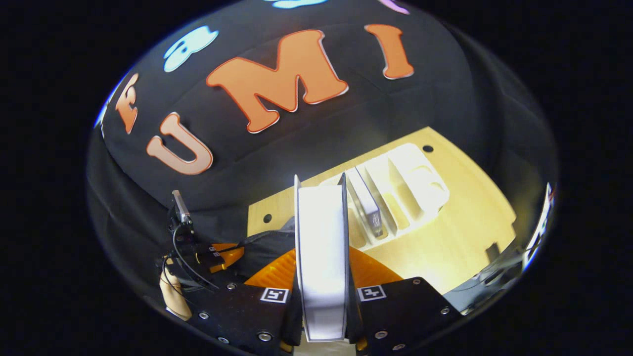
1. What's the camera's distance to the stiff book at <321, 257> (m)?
0.107 m.
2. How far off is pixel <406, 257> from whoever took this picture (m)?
0.421 m.
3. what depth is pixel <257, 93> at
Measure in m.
0.367 m.
